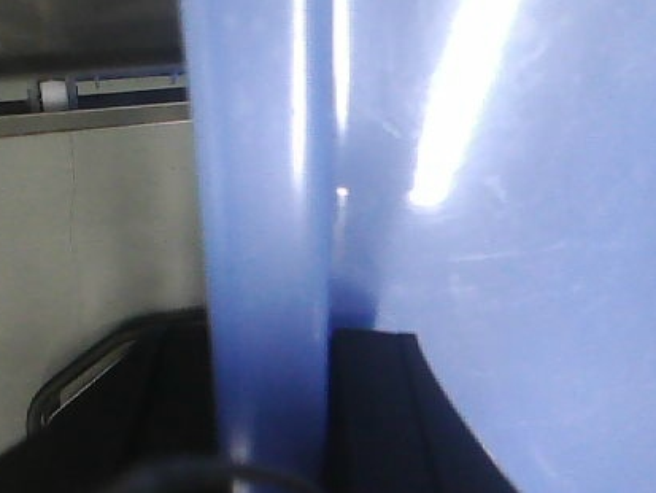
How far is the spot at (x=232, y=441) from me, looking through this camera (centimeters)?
about 9.1 centimeters
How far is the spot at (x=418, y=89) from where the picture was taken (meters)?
about 0.117 meters
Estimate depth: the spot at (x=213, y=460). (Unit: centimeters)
about 8.6 centimeters
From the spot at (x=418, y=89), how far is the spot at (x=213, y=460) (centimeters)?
about 6.2 centimeters
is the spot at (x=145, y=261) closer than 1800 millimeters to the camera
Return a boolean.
true
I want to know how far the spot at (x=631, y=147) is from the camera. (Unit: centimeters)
about 12.5 centimeters
